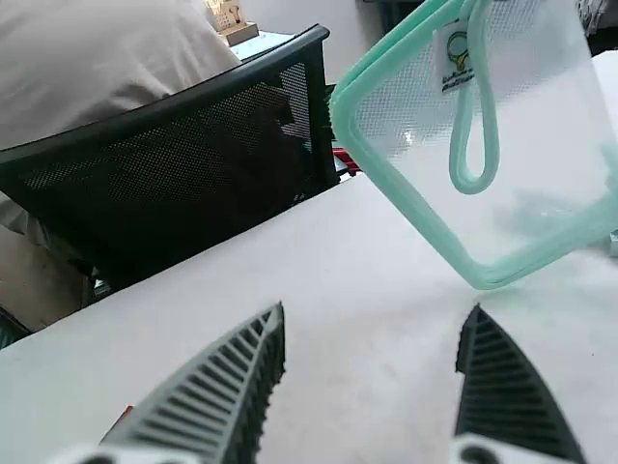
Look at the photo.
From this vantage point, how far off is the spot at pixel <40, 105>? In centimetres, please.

Depth: 52.2 cm.

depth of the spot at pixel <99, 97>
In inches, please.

Somewhere near 21.0 in.

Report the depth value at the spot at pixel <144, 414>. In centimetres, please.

Roughly 8.8 cm from the viewpoint.

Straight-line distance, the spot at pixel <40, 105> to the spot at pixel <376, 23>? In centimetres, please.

Around 207.5 cm.

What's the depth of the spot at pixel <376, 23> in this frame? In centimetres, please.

225.4 cm.

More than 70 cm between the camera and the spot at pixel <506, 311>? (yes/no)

no

